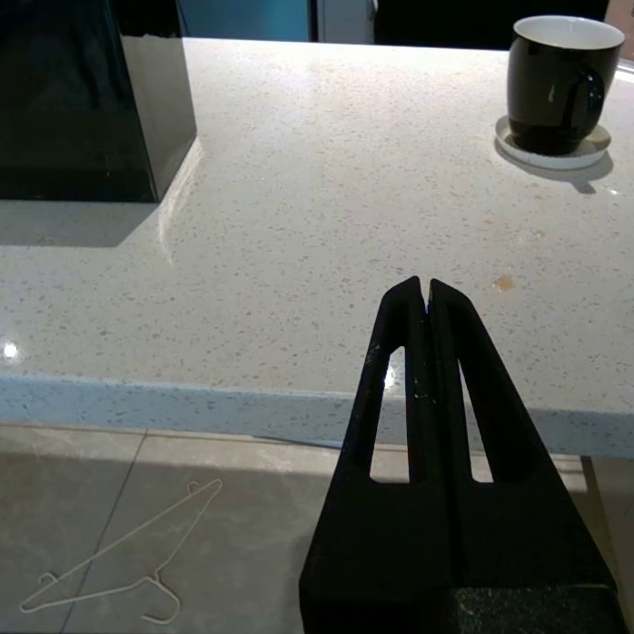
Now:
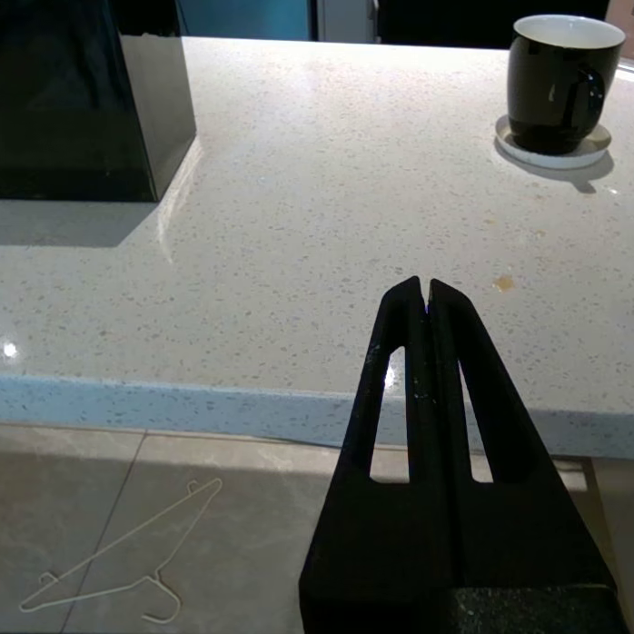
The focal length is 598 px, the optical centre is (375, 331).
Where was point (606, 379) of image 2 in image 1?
[605, 378]
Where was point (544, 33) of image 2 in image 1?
[544, 34]
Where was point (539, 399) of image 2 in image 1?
[540, 398]
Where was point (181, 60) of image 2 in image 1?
[182, 61]
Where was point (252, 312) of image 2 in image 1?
[253, 312]
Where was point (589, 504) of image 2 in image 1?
[589, 505]
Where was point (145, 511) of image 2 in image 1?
[145, 512]
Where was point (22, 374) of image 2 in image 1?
[23, 374]
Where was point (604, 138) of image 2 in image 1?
[603, 139]
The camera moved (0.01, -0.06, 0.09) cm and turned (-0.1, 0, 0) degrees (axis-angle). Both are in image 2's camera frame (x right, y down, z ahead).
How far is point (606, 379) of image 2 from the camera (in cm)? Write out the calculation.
Match in image 1: (605, 378)
Lens distortion: small
Without the rotation = (605, 378) rotated by (0.1, 0, 0) degrees = (605, 377)
Disparity in y = 377 - 379 = -2 px, too small to triangulate
Depth by eye ≈ 33.8 cm
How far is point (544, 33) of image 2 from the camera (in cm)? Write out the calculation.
Match in image 1: (544, 34)
Lens distortion: small
Without the rotation = (544, 34) rotated by (0.1, 0, 0) degrees = (544, 33)
Disparity in x = 544 - 544 = 0 px, too small to triangulate
Depth by eye ≈ 50.4 cm
